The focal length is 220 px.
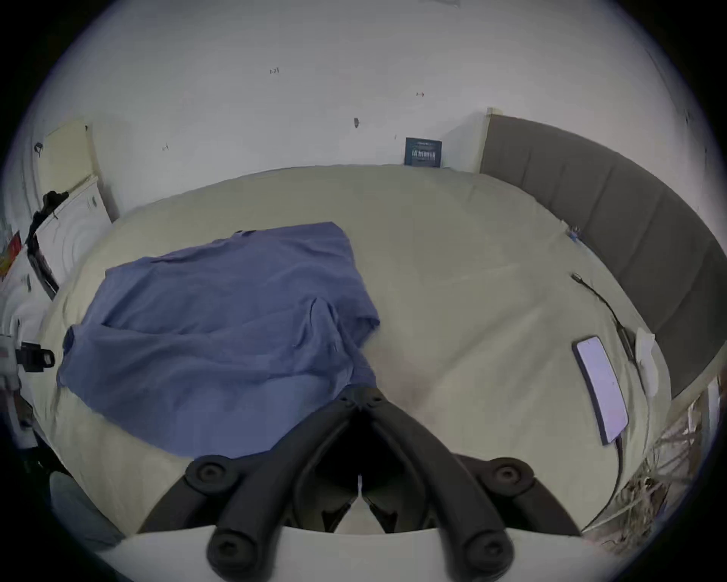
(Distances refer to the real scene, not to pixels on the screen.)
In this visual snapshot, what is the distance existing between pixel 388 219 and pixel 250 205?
1.175 feet

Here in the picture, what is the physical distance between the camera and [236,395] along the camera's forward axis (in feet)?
0.55

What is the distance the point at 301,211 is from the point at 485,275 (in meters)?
0.38

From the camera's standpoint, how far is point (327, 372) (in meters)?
0.19

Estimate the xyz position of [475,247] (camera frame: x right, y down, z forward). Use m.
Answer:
(0.189, -0.074, 0.331)

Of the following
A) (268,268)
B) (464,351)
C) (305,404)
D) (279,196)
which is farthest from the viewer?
(279,196)

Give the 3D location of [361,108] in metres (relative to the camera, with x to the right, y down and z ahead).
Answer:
(-0.011, -0.762, 0.686)

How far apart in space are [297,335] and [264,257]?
0.14 meters

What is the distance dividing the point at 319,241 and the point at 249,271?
0.361 ft

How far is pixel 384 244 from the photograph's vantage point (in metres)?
0.34

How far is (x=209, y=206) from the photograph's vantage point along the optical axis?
512 millimetres

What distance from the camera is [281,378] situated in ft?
0.60

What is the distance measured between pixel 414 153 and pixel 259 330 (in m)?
0.98

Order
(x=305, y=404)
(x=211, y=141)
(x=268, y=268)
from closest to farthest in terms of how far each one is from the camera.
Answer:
1. (x=305, y=404)
2. (x=268, y=268)
3. (x=211, y=141)

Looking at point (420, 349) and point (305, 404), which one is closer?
point (305, 404)

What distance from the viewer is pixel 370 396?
92mm

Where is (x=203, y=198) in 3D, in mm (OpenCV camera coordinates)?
(-583, -338, 593)

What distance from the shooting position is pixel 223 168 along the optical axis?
2.542 feet

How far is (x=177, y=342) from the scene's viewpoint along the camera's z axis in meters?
0.20

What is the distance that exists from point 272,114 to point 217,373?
38.77 inches

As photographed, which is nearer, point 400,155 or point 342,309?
point 342,309

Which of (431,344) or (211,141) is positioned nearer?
(431,344)

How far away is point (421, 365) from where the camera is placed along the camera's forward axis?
0.648 feet
